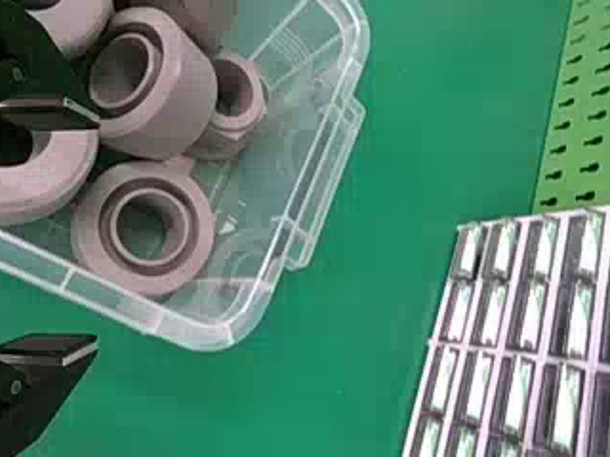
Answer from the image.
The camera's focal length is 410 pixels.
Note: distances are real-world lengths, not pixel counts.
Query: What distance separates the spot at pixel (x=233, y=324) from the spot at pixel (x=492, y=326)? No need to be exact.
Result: Approx. 13 inches.
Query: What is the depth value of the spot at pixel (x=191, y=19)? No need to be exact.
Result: Approx. 11 inches.
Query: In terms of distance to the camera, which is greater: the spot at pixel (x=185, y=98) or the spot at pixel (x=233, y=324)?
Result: The spot at pixel (x=185, y=98).
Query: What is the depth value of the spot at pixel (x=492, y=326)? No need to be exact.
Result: Approx. 18 inches.
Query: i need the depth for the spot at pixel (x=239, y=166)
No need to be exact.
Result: Approx. 15 inches.
